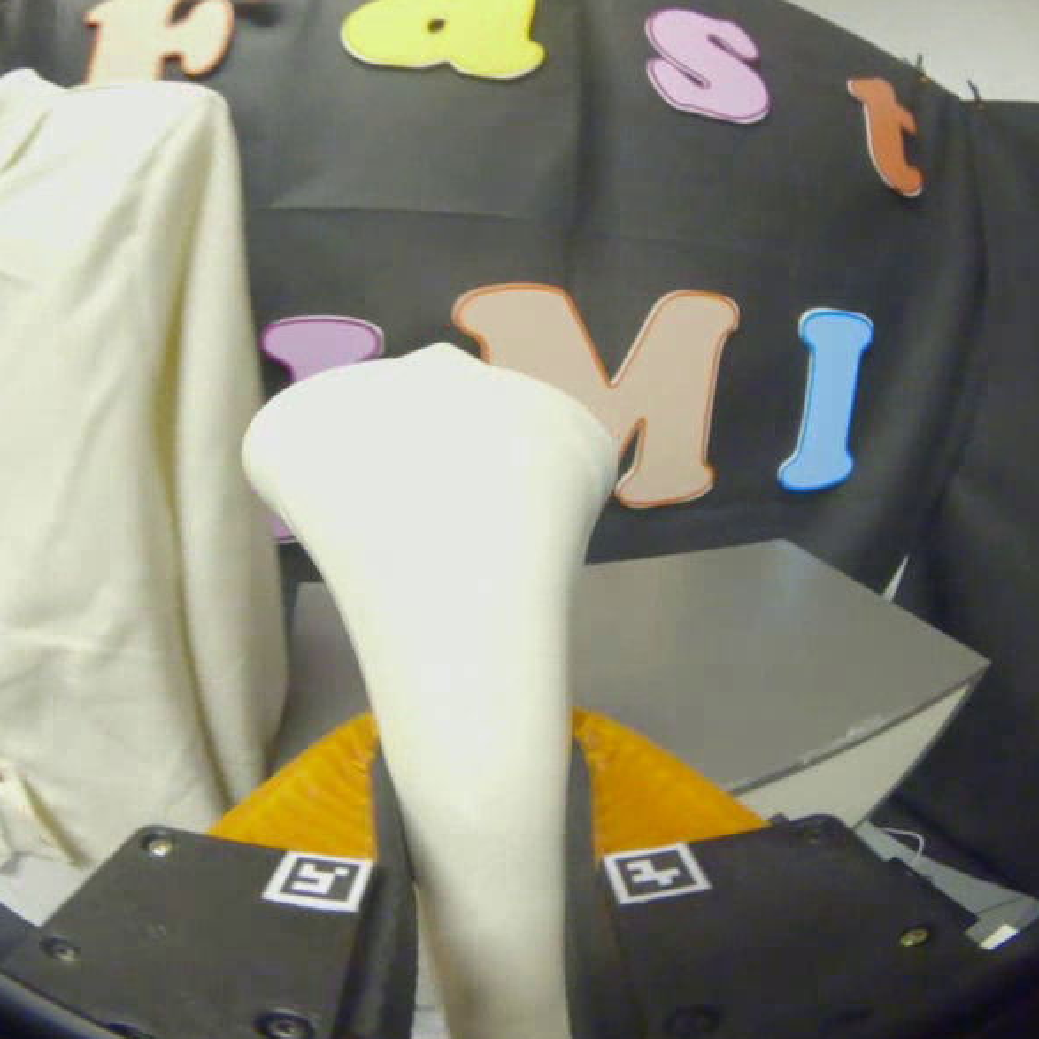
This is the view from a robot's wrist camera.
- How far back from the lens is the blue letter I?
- 0.718 m
